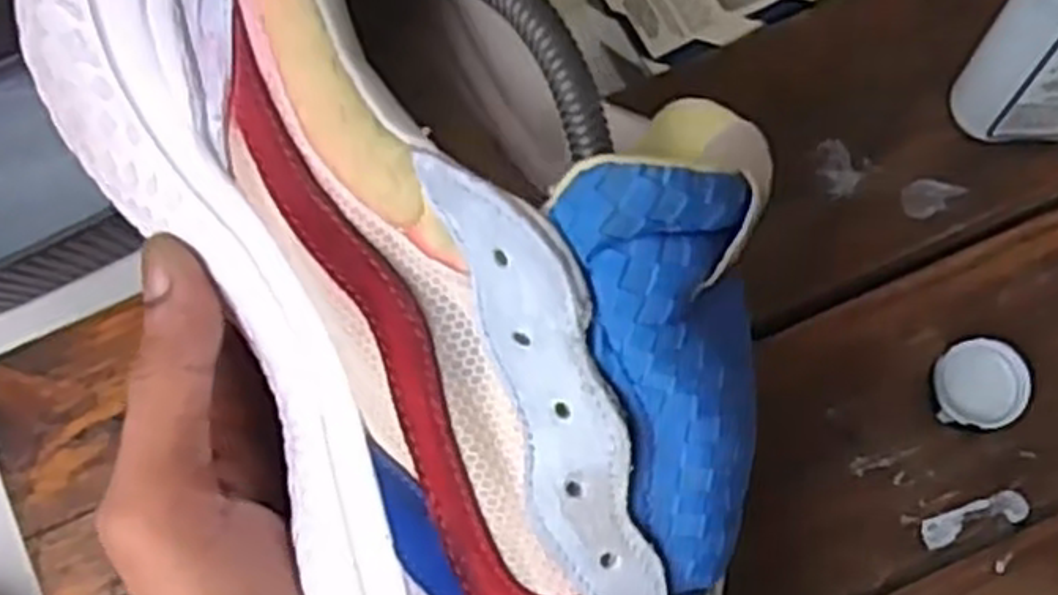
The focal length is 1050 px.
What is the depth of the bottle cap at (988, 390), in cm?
34.2
